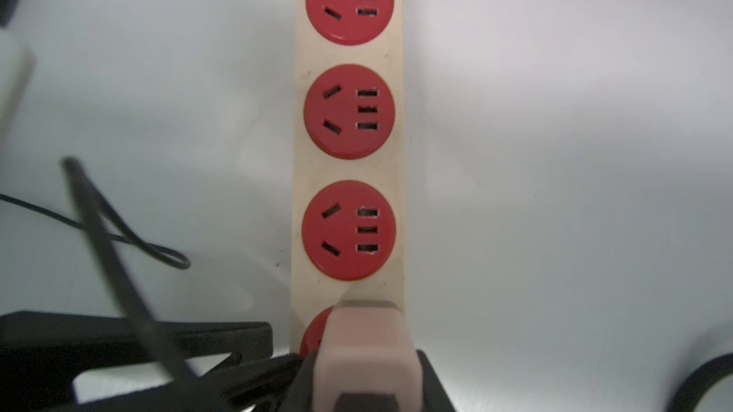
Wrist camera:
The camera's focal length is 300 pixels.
1. Give the straight-line distance between the power strip seen at (349, 50) and the tool tip.
A) 11 cm B) 17 cm
A)
